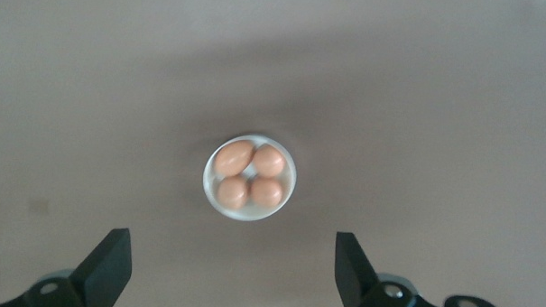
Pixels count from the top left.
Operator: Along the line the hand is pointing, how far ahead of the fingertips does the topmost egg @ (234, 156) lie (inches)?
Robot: 11.7 in.
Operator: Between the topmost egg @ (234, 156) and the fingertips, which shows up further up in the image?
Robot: The topmost egg @ (234, 156).
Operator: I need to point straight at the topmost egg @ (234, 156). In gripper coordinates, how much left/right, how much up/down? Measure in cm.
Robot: Left by 2.0 cm and down by 3.3 cm.
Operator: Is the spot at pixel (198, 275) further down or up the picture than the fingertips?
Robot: Down.
